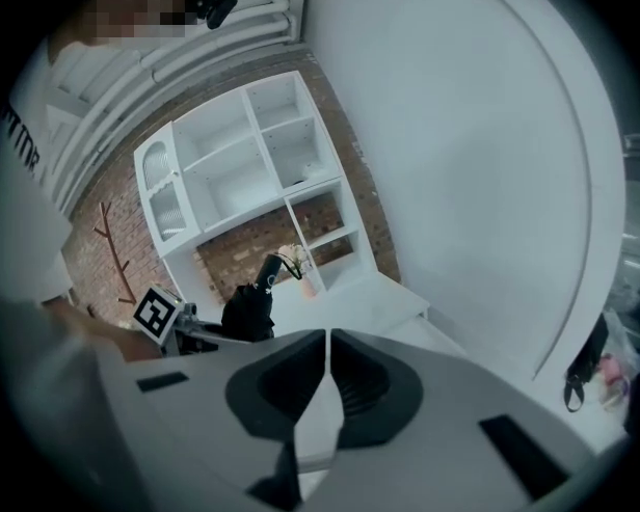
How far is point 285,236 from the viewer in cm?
98.2

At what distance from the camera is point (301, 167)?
828 millimetres

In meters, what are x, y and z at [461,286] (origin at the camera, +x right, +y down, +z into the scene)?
(0.677, 0.148, 0.586)

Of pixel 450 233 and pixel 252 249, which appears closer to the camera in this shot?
pixel 450 233

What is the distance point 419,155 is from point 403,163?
4.60 inches

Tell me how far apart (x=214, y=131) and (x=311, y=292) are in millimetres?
1141

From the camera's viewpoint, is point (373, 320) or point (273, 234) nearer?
point (373, 320)

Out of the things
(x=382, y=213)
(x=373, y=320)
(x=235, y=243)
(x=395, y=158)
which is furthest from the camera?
(x=382, y=213)

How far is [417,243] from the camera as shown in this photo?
83.0cm

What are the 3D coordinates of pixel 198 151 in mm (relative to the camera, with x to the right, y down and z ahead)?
(-762, -647, 733)

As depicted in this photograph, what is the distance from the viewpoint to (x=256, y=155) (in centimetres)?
74.2

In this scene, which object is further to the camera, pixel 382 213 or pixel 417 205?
pixel 382 213

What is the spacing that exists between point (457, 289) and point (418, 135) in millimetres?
741

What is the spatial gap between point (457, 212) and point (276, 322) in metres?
0.92

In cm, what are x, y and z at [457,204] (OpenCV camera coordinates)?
(53.4, -20.2, 46.9)

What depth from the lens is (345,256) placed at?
100.5cm

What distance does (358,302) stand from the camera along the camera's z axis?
0.62m

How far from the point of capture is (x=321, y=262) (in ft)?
3.37

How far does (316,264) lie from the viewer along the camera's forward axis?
102.3 centimetres

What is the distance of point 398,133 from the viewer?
0.58 meters

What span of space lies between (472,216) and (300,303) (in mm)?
837

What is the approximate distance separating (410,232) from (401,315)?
0.58m

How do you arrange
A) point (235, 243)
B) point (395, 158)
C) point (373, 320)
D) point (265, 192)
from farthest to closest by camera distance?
point (235, 243), point (265, 192), point (395, 158), point (373, 320)
